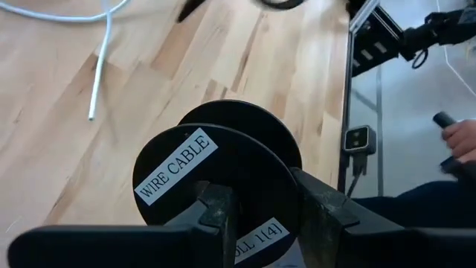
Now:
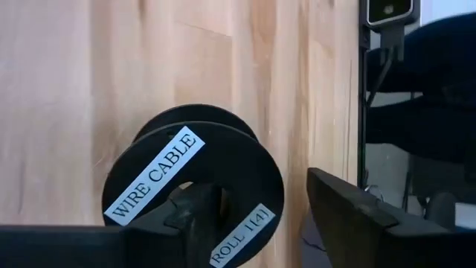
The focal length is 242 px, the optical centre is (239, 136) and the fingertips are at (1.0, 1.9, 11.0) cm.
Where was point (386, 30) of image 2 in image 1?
[356, 156]
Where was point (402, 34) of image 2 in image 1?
[366, 159]
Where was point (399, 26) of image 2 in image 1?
[363, 154]
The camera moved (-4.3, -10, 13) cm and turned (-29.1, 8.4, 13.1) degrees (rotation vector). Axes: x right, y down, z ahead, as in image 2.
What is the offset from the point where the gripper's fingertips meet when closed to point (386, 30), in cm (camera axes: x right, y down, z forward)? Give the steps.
In image 1: (356, 156)
Lens distortion: small
Without the rotation = (356, 156) rotated by (29.1, -8.4, -13.1) degrees = (312, 4)
Shift in x = 312 - 386 = -74 px
Pixels from centre = 312 - 239 = 73 px
Depth = (focal length * move right - pixels from centre * move ahead) / shift = (242 * (-4.3) - 73 * 13) / (-74) = (-1040.6 - 949) / (-74) = -1989.6 / (-74) = 26.9 cm
Right of the camera: about 16.6 cm
Down from the camera: about -11.9 cm
Offset = (right, down, depth) - fingertips = (16.6, -11.9, 26.9) - (1.0, 1.9, 11.0) = (15.6, -13.8, 15.9) cm
If I closed now, would that point be between the fingertips? no
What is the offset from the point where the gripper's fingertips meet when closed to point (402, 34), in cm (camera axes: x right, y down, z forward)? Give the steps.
In image 1: (366, 159)
Lens distortion: small
Without the rotation = (366, 159) rotated by (29.1, -8.4, -13.1) degrees = (322, 5)
Shift in x = 322 - 402 = -80 px
Pixels from centre = 322 - 239 = 83 px
Depth = (focal length * move right - pixels from centre * move ahead) / shift = (242 * (-4.3) - 83 * 13) / (-80) = (-1040.6 - 1079) / (-80) = -2119.6 / (-80) = 26.5 cm
Right of the camera: about 18.2 cm
Down from the camera: about -11.3 cm
Offset = (right, down, depth) - fingertips = (18.2, -11.3, 26.5) - (1.0, 1.9, 11.0) = (17.2, -13.2, 15.5) cm
If I closed now, would that point be between the fingertips? no
